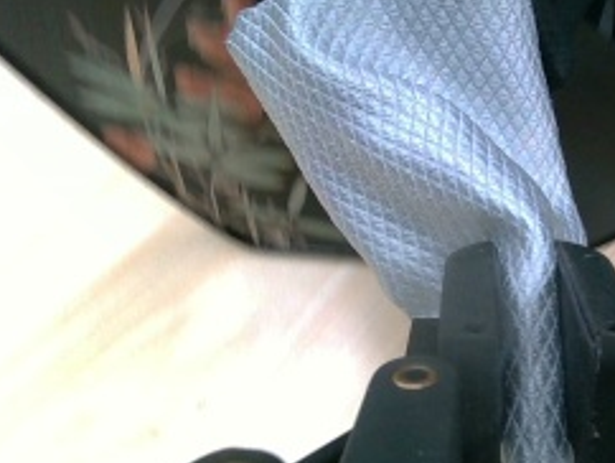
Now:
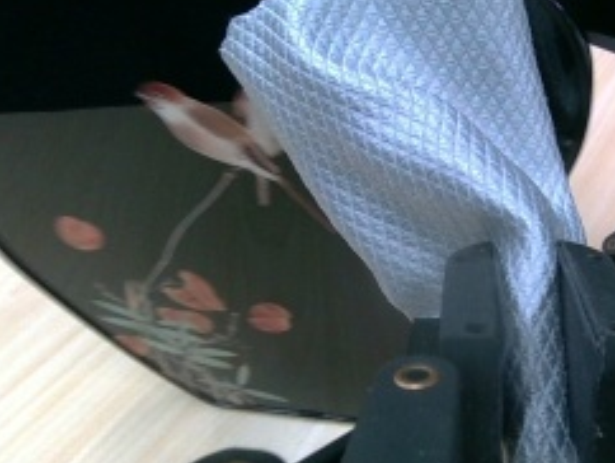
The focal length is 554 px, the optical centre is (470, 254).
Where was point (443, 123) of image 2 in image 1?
moved
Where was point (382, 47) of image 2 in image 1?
moved
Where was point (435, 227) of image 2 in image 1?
moved
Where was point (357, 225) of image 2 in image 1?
moved
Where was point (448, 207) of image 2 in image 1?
moved
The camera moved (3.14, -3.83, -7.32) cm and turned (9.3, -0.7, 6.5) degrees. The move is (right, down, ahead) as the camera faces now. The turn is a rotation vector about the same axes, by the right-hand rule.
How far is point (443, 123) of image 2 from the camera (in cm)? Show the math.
Same point in image 1: it moved, so can't triangulate
Depth by eye ≈ 9.2 cm
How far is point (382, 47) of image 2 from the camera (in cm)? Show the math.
Same point in image 1: it moved, so can't triangulate
Depth by eye ≈ 9.1 cm
